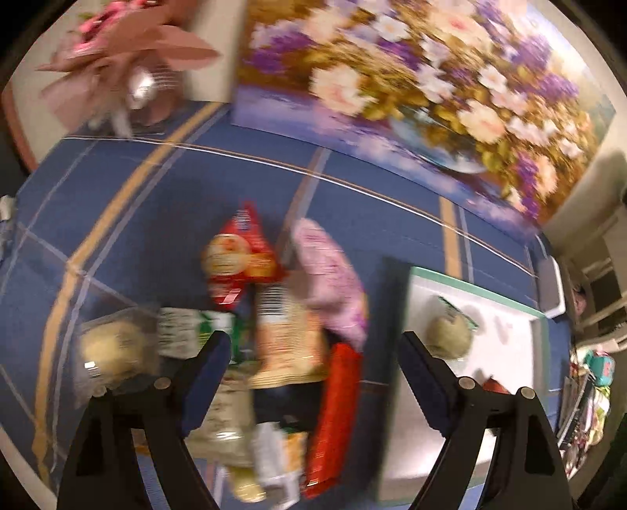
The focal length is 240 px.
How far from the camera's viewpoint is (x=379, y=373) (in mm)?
204

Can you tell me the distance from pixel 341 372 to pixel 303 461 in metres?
0.074

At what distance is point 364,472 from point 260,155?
38.4 centimetres

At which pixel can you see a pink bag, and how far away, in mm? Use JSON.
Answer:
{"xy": [333, 283], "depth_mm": 156}

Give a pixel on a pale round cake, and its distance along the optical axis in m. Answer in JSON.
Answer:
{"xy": [114, 353], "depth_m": 0.125}

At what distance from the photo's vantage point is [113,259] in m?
0.196

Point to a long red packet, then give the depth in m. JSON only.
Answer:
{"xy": [333, 420], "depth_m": 0.148}

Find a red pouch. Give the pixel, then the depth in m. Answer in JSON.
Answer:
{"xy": [239, 259], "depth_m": 0.177}

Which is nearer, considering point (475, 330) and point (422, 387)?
point (422, 387)

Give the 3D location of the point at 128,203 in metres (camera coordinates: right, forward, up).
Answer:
(-0.229, 0.227, 0.082)

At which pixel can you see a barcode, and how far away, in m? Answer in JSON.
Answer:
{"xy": [273, 301], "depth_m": 0.186}

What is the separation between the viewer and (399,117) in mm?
258

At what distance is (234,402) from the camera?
15.3cm

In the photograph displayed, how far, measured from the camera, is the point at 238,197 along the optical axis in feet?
0.843

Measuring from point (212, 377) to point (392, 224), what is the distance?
0.854ft

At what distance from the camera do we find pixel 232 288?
18.8 centimetres

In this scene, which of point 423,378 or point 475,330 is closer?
point 423,378

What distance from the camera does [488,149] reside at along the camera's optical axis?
244 mm

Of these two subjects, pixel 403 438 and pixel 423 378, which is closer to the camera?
pixel 423 378

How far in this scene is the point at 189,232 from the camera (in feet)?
0.747

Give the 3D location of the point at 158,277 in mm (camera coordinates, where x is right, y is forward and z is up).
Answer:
(-152, 201, -9)

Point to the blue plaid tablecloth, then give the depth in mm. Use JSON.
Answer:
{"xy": [165, 220], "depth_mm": 228}

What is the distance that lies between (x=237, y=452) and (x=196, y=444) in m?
0.031
